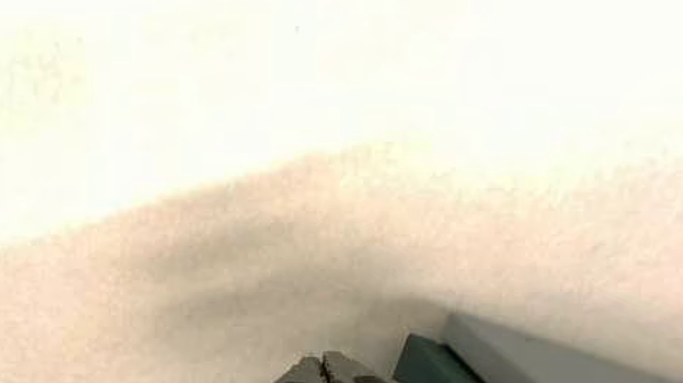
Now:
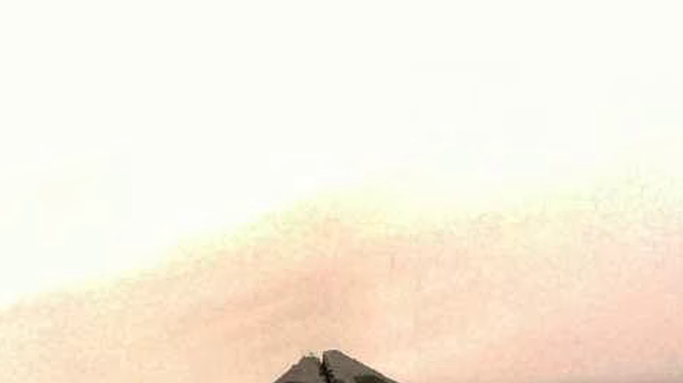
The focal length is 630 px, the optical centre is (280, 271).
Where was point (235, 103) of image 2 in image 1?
[242, 47]
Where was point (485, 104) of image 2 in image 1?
[625, 76]
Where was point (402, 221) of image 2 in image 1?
[481, 247]
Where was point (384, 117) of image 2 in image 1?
[470, 86]
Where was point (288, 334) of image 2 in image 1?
out of view
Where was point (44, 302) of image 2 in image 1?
out of view
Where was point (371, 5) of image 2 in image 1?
out of view
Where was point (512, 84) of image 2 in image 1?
[671, 47]
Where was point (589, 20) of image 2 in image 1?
out of view
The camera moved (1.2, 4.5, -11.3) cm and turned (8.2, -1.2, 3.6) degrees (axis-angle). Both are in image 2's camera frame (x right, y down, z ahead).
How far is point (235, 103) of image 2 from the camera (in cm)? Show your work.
Match in image 1: (242, 47)
Lens distortion: small
Corrected for the turn = (242, 47) rotated by (-8.2, 1.2, -3.6) degrees = (246, 147)
Disparity in y = 147 − 103 = 44 px
Pixels from centre = 147 − 271 = -124 px
Depth = (focal length × move down − pixels from centre × move ahead) / disparity = (630 × 4.5 − (-124) × (-11.3)) / 44 = (2835 − 1401.2) / 44 = 1433.8 / 44 = 32.6 cm
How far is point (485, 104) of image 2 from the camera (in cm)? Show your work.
Match in image 1: (625, 76)
Lens distortion: small
Corrected for the turn = (625, 76) rotated by (-8.2, 1.2, -3.6) degrees = (620, 149)
Disparity in x = 620 − 485 = 135 px
Pixels from centre = 620 − 280 = 340 px
Depth = (focal length × move right − pixels from centre × move ahead) / disparity = (630 × 1.2 − 340 × (-11.3)) / 135 = (756 − (-3842)) / 135 = 4598 / 135 = 34.1 cm
